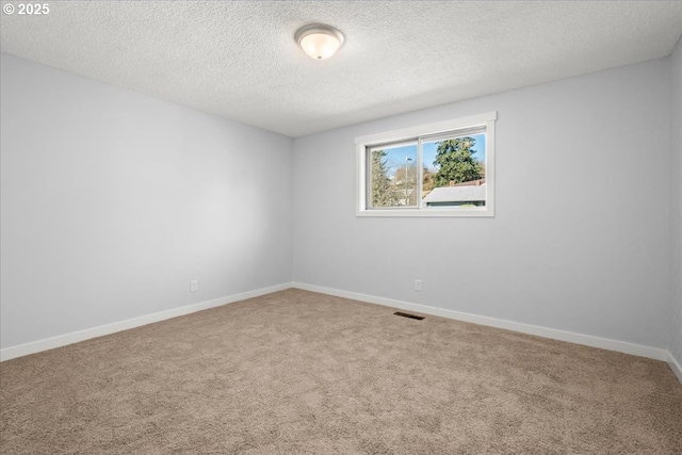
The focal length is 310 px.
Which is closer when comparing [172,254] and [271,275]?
[172,254]

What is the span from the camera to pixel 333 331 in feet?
10.3

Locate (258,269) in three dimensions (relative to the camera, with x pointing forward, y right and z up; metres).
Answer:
(4.69, -1.26, -0.63)

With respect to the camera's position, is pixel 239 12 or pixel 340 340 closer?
pixel 239 12

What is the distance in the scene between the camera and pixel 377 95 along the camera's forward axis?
11.2 feet

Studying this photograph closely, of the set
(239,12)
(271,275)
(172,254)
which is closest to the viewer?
(239,12)

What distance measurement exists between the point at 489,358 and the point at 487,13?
100 inches

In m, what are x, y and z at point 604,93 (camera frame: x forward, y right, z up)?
(2.74, 2.34, 1.19)

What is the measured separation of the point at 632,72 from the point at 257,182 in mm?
4308

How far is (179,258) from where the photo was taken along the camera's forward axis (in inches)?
147

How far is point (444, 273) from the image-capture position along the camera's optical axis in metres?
3.66

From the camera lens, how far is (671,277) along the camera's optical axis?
2438 mm

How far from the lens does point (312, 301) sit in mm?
4332

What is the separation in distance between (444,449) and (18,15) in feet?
12.2

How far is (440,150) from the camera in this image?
12.7 ft

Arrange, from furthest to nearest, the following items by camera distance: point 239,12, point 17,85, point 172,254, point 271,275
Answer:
point 271,275, point 172,254, point 17,85, point 239,12

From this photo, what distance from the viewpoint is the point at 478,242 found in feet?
11.2

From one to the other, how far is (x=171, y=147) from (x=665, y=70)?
15.7 ft

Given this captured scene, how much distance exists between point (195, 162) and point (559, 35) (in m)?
3.84

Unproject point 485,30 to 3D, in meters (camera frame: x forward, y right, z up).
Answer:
(2.22, 1.04, 1.42)

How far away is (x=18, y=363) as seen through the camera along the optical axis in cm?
243

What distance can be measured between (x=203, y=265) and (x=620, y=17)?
453 centimetres

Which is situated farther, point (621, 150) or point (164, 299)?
point (164, 299)
